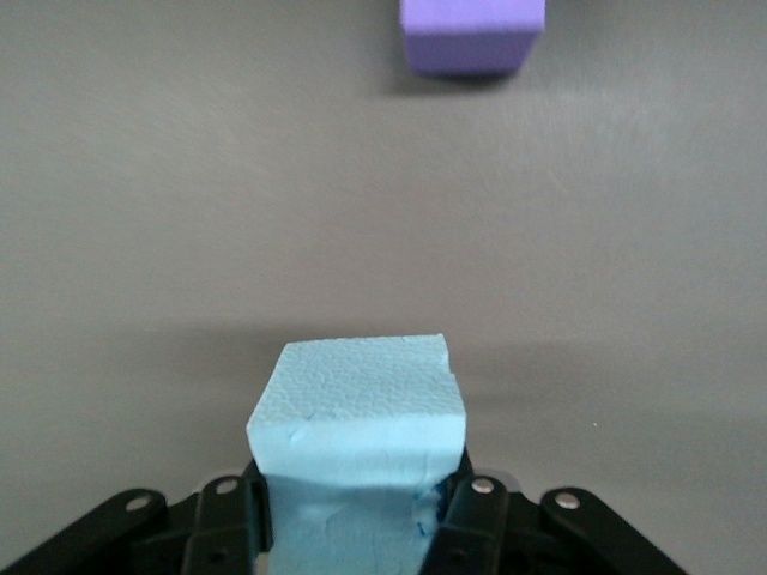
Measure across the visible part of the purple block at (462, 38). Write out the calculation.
Physical size ~ 6.2 cm
Edges: (403, 38), (536, 38)
Apparent size = 536 - 403 = 133 px
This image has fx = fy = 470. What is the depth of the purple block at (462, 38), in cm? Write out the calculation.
Depth = focal length * physical size / apparent size = 470 * 6.2 / 133 = 21.9 cm
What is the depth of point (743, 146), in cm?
24.9
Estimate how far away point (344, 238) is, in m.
0.28
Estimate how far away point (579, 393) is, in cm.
27.6
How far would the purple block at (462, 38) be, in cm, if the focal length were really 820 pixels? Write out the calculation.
Depth = focal length * physical size / apparent size = 820 * 6.2 / 133 = 38.2 cm
